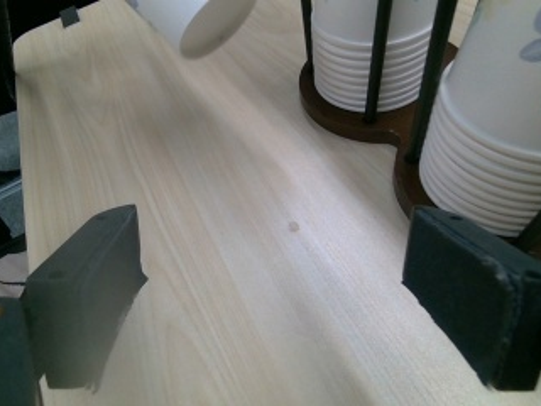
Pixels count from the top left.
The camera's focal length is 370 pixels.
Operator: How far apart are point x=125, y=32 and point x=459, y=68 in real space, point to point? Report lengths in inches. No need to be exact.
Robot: 13 inches
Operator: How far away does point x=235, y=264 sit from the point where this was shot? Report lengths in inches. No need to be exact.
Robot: 8 inches
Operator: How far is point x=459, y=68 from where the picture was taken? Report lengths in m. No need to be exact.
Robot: 0.15 meters
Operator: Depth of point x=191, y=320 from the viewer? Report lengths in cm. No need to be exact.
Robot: 18 centimeters
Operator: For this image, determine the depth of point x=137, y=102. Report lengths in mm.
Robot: 291 millimeters
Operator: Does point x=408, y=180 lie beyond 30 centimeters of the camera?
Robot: no
